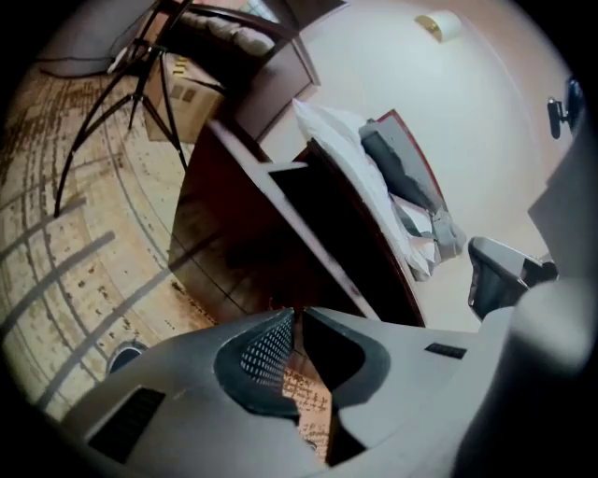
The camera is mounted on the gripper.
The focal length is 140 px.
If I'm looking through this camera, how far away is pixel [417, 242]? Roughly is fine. 435mm.
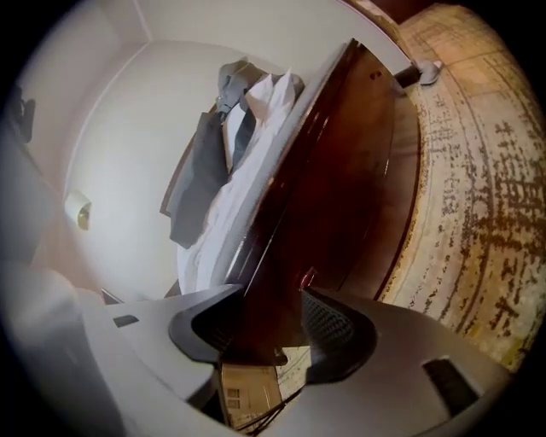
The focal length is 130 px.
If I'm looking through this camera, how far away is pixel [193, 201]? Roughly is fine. 333mm.
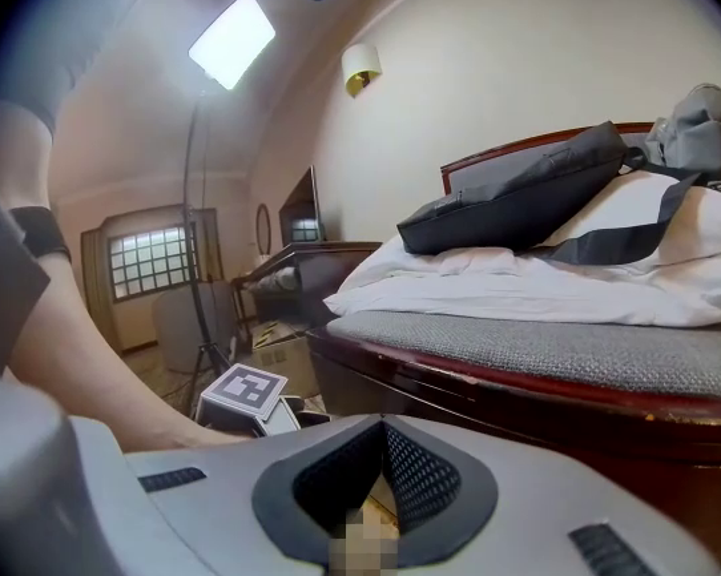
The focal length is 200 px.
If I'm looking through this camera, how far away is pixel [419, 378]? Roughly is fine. 158mm.
